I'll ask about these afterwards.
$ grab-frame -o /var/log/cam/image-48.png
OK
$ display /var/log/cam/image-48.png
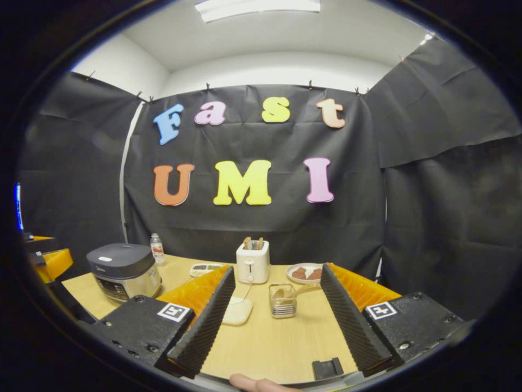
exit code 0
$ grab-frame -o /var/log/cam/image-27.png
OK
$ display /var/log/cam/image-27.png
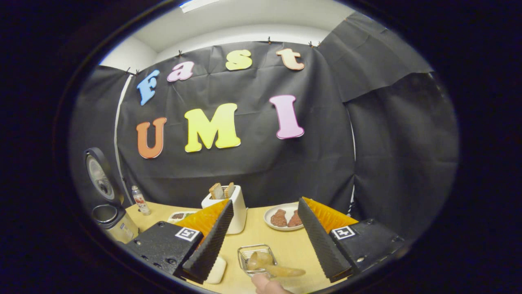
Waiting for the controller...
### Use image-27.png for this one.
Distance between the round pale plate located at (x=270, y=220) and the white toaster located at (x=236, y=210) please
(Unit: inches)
6.2

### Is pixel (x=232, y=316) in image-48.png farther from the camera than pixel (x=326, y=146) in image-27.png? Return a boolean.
false

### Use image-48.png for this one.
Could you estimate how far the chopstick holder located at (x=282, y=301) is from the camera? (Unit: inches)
16.9

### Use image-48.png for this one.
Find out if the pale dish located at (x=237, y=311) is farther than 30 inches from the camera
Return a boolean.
false

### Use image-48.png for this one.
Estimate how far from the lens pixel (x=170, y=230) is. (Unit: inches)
39.6

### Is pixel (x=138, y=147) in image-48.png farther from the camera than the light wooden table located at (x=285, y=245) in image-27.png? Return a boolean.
true

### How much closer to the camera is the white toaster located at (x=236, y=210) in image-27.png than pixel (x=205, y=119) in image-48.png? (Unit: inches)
26.9

